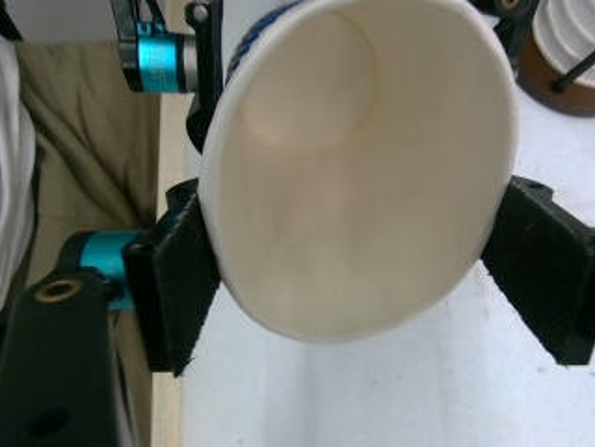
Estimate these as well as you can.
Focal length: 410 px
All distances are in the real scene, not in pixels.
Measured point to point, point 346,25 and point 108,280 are 10 cm apart.
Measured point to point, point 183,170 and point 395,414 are 17 cm apart.
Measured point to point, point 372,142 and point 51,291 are 11 cm apart.
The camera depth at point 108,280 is 8 cm.
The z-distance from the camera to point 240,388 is 20 cm.
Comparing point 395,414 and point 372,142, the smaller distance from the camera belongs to point 372,142.
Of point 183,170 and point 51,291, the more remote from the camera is point 183,170.
